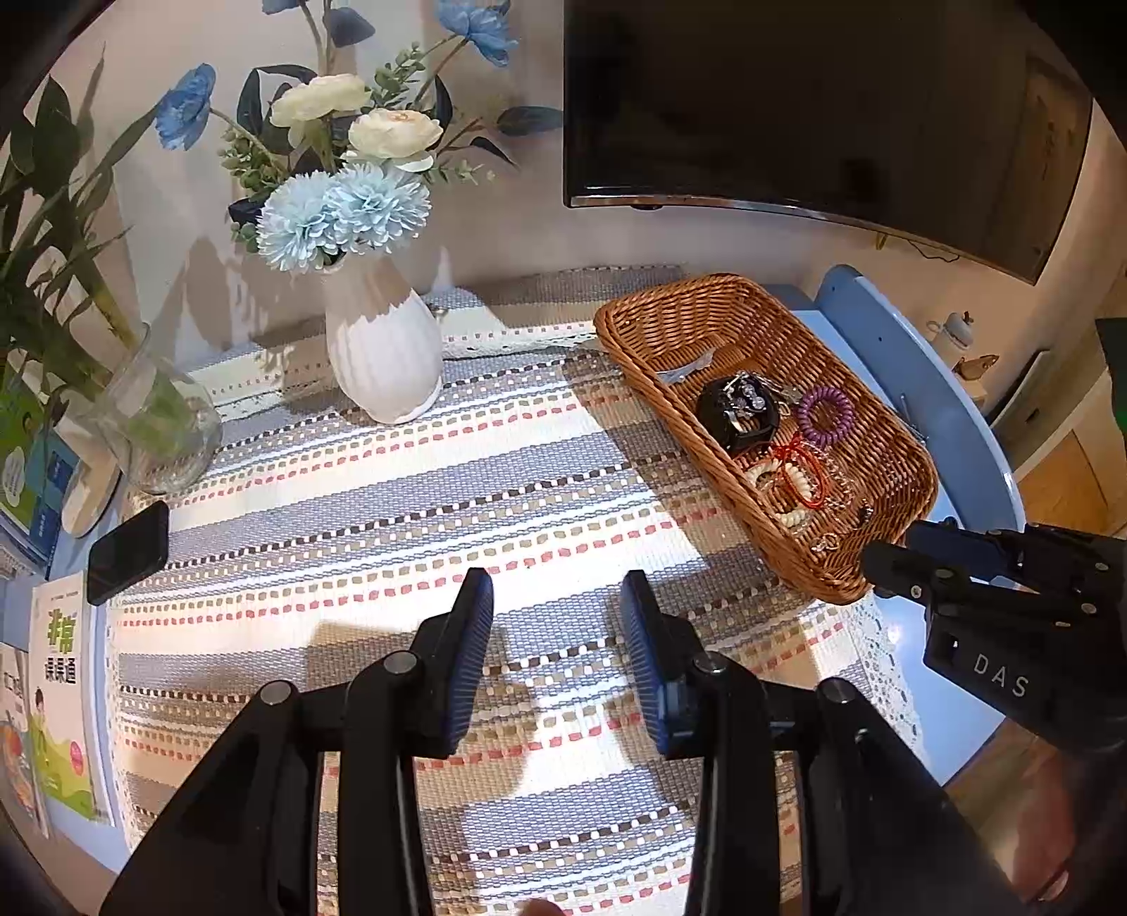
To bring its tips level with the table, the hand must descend fifteen centimetres.
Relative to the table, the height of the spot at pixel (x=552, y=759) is zero centimetres.
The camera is twenty-eight centimetres above the table.
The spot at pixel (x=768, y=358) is two centimetres above the table.
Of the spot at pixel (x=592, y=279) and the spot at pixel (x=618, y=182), the spot at pixel (x=592, y=279) is lower.
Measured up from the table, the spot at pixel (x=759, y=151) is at twenty-one centimetres.
